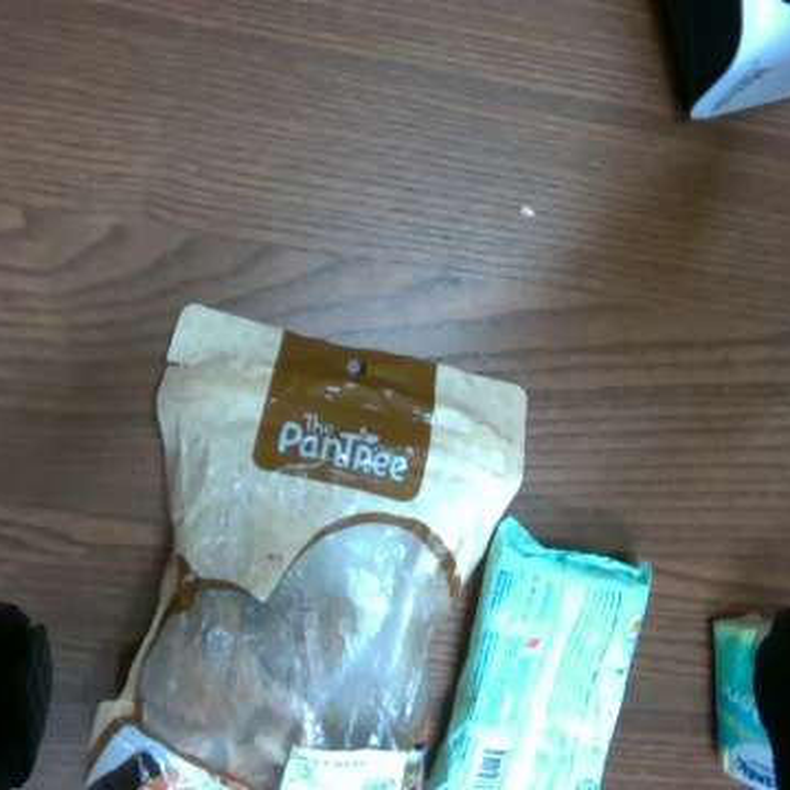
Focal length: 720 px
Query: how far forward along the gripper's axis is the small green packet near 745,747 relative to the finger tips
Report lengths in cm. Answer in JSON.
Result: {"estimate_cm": 15.1}
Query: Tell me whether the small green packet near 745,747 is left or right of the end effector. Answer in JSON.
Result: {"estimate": "right"}
